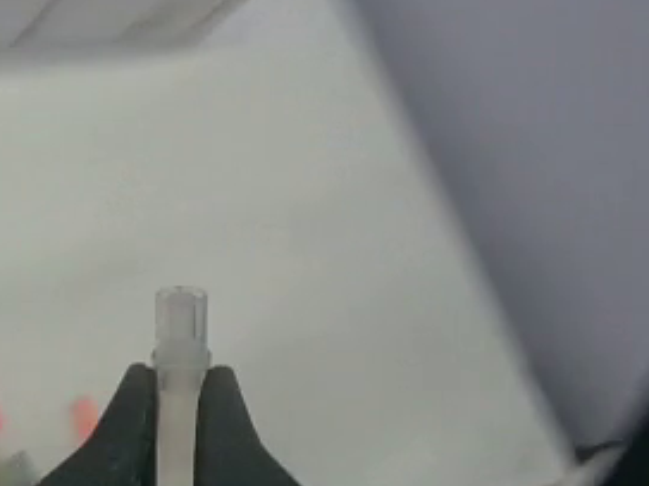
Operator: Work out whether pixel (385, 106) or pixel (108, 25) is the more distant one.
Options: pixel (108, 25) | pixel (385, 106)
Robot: pixel (385, 106)
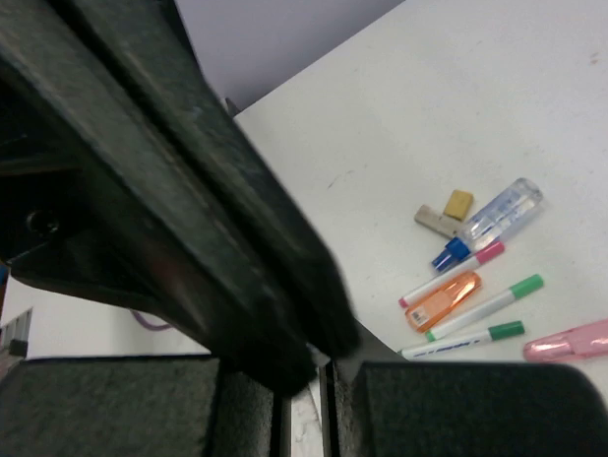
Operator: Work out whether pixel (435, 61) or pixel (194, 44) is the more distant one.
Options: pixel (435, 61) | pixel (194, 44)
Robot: pixel (194, 44)
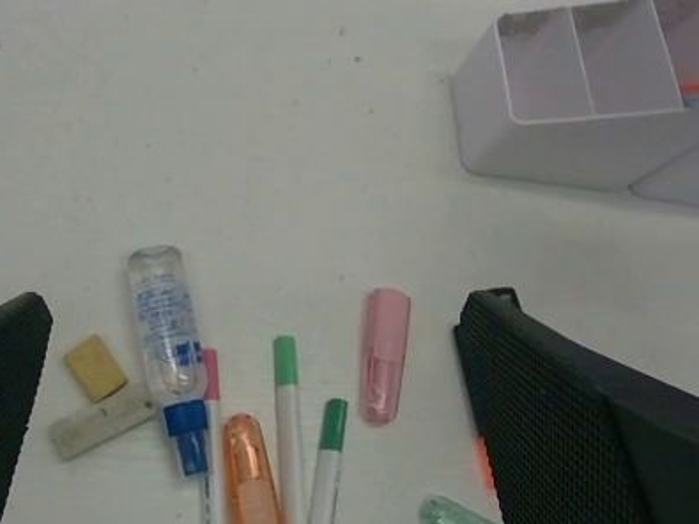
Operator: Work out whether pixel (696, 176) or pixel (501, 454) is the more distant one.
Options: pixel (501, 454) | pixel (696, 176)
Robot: pixel (696, 176)
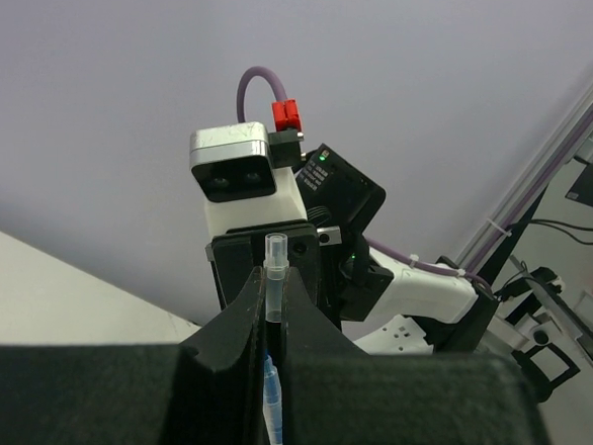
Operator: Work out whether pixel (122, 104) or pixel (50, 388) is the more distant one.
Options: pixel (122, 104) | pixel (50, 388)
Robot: pixel (122, 104)
